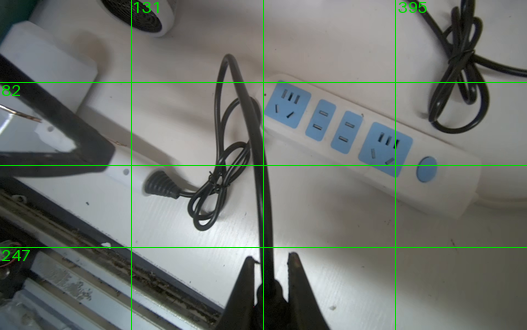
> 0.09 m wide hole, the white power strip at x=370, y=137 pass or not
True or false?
True.
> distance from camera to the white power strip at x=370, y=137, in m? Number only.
0.16
